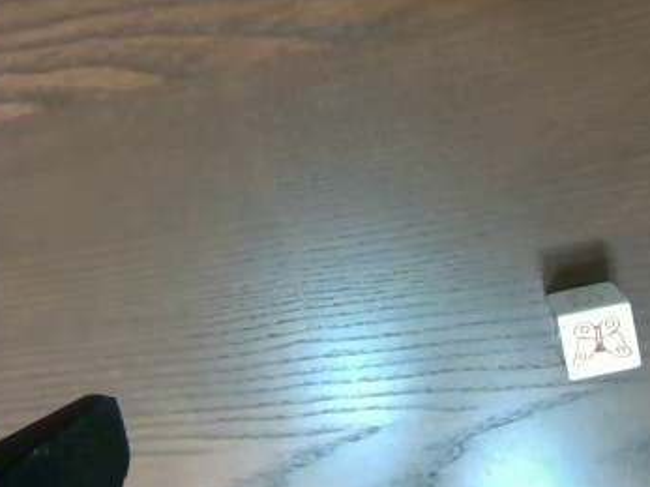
The estimated depth of the point at column 27, row 356 from the camera is 326mm.
In camera coordinates, the point at column 441, row 388 has a depth of 289mm.
Between the point at column 510, row 456 and the point at column 441, row 388, the distance is 48mm.
The z-distance from the camera to the point at column 619, row 180 is 254mm.
The depth of the point at column 182, row 418 is 317mm.
The estimated depth of the point at column 113, row 238 from the camera is 304mm.
